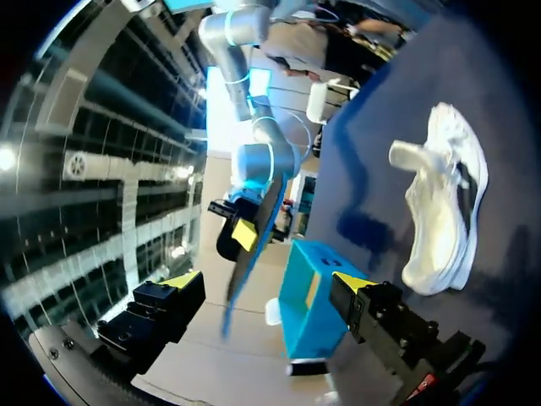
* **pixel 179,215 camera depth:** 553cm
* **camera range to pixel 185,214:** 586cm
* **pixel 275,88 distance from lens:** 182cm
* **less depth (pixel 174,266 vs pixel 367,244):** pixel 367,244
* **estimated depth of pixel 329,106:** 187cm
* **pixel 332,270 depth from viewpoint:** 41cm
